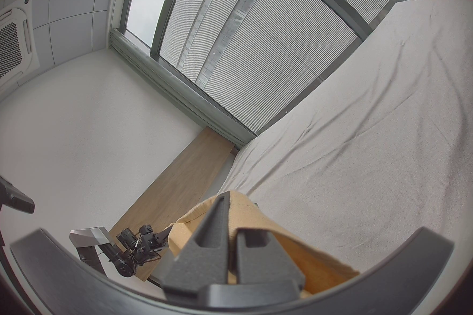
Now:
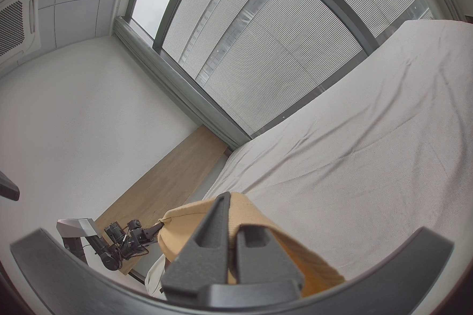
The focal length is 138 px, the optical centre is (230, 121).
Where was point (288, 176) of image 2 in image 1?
[296, 166]
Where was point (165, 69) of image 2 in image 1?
[164, 75]
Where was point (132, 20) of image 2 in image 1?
[127, 31]
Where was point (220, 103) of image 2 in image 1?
[222, 104]
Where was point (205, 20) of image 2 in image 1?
[199, 23]
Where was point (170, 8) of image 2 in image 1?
[163, 15]
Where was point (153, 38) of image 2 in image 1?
[149, 46]
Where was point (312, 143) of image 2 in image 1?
[316, 132]
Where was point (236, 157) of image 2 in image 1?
[243, 154]
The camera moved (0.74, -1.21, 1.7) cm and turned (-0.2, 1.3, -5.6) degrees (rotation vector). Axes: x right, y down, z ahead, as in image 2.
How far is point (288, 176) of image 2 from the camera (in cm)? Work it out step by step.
In image 1: (296, 166)
Lens distortion: too large to triangulate
Estimated depth ≈ 51.8 cm
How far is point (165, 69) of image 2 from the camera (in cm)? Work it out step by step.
In image 1: (164, 75)
Lens distortion: too large to triangulate
Estimated depth ≈ 137.9 cm
